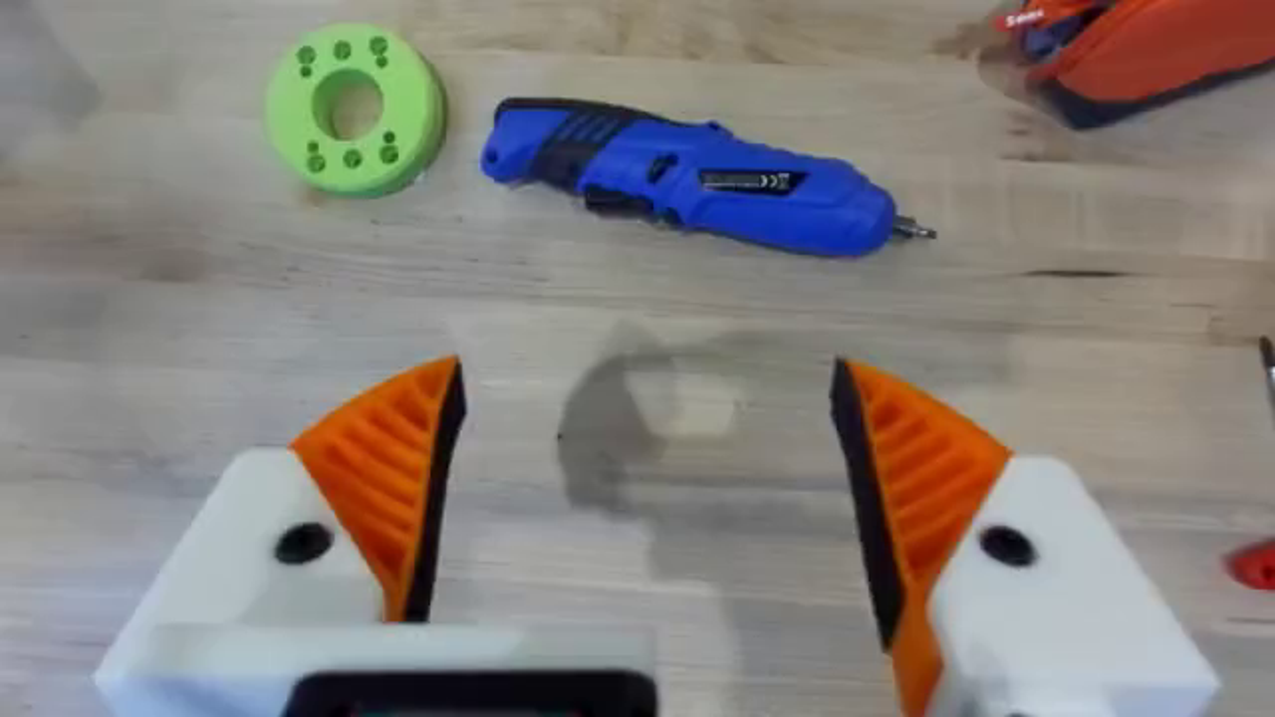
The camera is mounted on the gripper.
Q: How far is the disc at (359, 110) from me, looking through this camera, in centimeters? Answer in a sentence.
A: From where the picture was taken, the disc at (359, 110) is about 39.1 cm away.
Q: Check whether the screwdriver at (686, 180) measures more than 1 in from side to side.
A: yes
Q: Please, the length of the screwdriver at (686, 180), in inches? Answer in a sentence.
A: The physical length of the screwdriver at (686, 180) comes to roughly 8.6 in.
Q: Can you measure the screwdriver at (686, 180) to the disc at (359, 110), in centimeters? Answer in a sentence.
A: The vector from the screwdriver at (686, 180) to the disc at (359, 110) has a length of 18.6 cm.
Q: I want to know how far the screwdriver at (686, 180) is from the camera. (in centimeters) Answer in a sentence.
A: Along the camera's viewing axis, the screwdriver at (686, 180) is 34.4 cm out.
